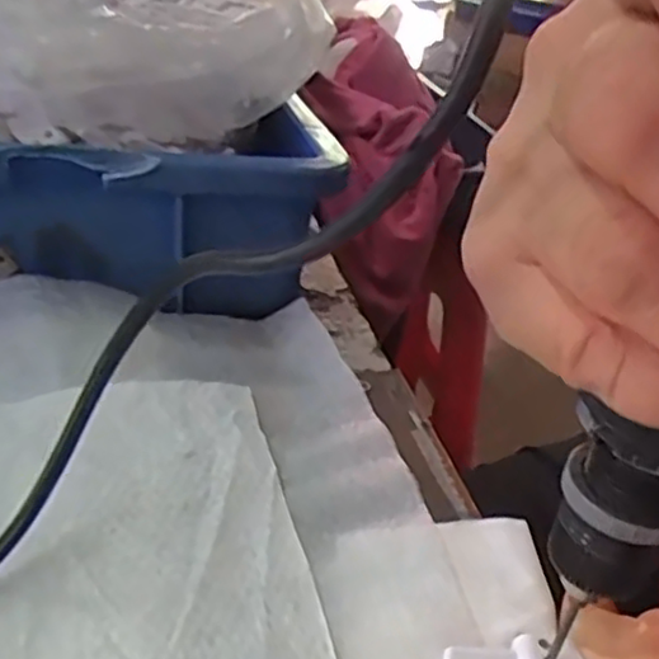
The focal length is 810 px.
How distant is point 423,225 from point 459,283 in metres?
0.24

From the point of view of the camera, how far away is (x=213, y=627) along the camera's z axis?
21.4cm

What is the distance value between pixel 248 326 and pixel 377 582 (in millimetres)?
154

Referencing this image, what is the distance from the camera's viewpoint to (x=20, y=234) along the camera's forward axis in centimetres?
32.2

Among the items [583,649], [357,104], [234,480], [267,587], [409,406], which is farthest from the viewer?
[357,104]

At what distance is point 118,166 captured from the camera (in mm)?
311

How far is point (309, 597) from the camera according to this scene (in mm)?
226

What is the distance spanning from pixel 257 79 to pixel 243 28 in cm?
2.1

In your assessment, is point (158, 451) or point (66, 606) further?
point (158, 451)

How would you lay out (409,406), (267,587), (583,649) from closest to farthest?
(583,649)
(267,587)
(409,406)

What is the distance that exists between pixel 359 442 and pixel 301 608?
0.247 feet

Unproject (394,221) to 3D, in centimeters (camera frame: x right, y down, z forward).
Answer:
(6.4, -10.4, 79.0)

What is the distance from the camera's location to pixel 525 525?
0.823ft

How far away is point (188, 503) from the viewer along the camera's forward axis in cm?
25.1

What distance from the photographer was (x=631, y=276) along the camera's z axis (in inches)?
4.65

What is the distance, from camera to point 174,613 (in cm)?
21.6

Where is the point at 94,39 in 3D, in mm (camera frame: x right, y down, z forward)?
(-87, -108, 322)

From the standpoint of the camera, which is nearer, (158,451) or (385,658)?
(385,658)

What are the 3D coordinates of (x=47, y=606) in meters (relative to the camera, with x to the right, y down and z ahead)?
(-0.073, 0.073, 0.216)

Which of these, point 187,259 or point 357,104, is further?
point 357,104

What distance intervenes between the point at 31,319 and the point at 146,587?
13.2 cm

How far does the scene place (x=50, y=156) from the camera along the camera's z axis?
307 mm
